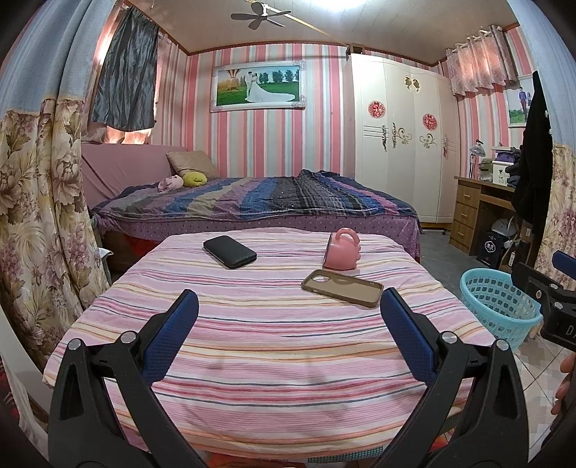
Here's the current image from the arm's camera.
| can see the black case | Y |
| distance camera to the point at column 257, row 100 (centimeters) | 270 |
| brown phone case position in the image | column 342, row 288 |
